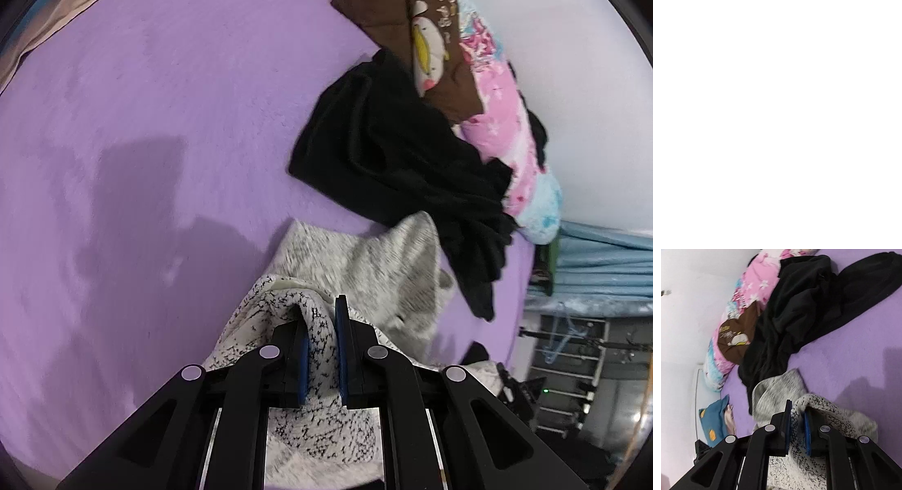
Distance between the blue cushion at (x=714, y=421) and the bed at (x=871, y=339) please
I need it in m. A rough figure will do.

~1.00 metres

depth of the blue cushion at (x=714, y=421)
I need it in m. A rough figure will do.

~0.80 metres

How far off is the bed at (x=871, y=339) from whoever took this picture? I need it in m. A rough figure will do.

~0.19 metres

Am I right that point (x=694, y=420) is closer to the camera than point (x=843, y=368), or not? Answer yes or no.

No

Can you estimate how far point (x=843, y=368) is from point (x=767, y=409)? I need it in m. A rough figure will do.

~0.20 metres

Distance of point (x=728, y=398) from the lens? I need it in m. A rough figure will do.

~0.96 metres

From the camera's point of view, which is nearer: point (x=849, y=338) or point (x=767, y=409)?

Point (x=849, y=338)

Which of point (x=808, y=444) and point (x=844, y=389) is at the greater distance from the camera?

Point (x=844, y=389)

